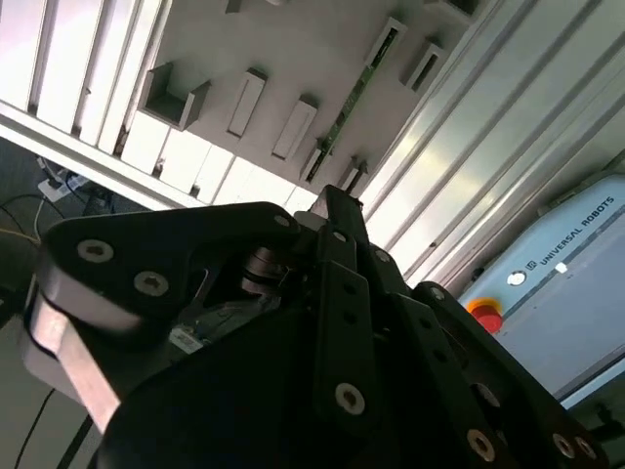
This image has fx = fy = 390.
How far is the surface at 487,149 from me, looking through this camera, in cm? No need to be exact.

From the viewpoint of this photo, the surface at 487,149 is 35 centimetres away.

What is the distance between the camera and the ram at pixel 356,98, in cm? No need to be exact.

From where the picture was taken, the ram at pixel 356,98 is about 32 centimetres away.

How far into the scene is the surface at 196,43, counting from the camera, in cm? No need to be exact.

Relative to the camera, the surface at 196,43 sits at a depth of 31 centimetres.

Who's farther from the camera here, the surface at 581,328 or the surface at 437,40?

Between the surface at 581,328 and the surface at 437,40, the more distant from the lens is the surface at 581,328.

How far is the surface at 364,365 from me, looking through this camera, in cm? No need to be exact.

In camera coordinates, the surface at 364,365 has a depth of 8 centimetres.

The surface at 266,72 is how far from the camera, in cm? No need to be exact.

The distance from the camera to the surface at 266,72 is 31 centimetres.

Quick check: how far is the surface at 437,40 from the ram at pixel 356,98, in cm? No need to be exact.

The direct distance between the surface at 437,40 and the ram at pixel 356,98 works out to 7 centimetres.

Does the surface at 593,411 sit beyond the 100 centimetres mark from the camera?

yes

